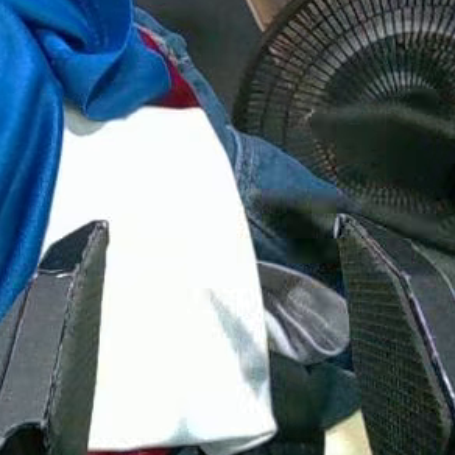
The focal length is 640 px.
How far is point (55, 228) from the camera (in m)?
0.191
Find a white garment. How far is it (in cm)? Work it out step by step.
Position in the image: (159, 271)
Endpoints: (118, 120), (192, 444)
Size in the image = sqrt((192 - 118)^2 + (444 - 120)^2) = 332 px
True size: about 11.0 cm
Depth = focal length * true size / size in the image = 640 * 11.0 / 332 = 21.2 cm
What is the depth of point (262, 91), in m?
0.602
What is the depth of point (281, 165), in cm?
32.9
